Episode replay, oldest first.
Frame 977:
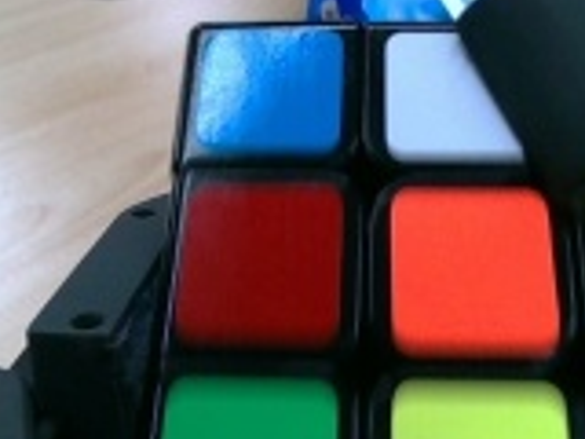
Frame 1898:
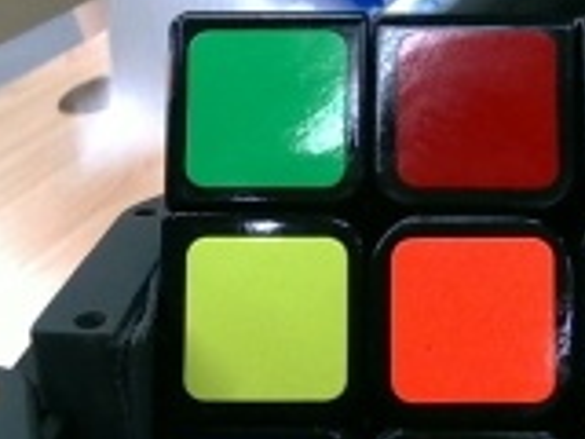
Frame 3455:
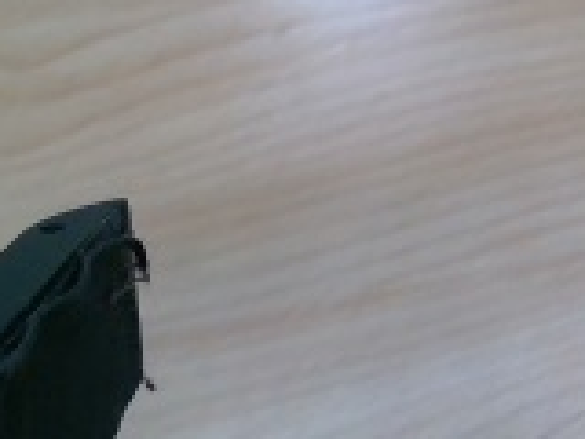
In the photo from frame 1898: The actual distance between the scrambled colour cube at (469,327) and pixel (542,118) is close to 0.021 m.
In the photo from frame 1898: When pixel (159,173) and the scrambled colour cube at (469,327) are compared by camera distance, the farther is pixel (159,173).
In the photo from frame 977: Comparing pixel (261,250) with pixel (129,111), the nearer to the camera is pixel (261,250).
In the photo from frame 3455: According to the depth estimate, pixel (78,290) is 0.080 m from the camera.
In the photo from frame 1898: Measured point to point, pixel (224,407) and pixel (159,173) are 0.315 m apart.
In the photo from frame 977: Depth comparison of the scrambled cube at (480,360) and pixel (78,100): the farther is pixel (78,100).
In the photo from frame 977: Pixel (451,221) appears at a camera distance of 0.074 m.
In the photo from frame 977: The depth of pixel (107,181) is 0.295 m.
